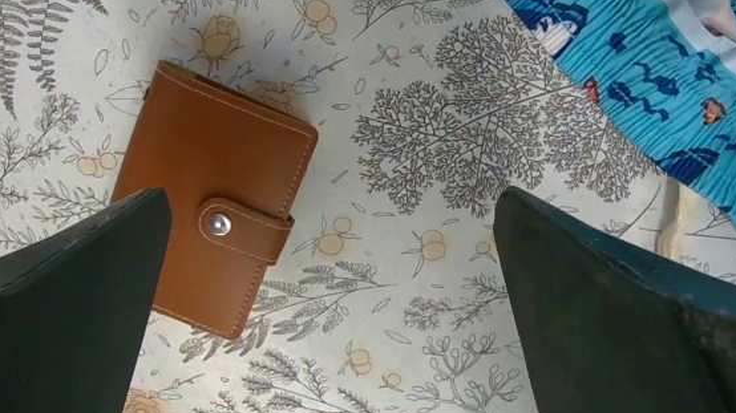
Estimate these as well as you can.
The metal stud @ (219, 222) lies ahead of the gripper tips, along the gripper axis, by 4.4 cm.
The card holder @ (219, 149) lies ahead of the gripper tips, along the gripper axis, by 6.6 cm.
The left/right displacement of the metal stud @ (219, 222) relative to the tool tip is 4.7 cm to the left.
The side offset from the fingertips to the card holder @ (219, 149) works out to 4.6 cm to the left.
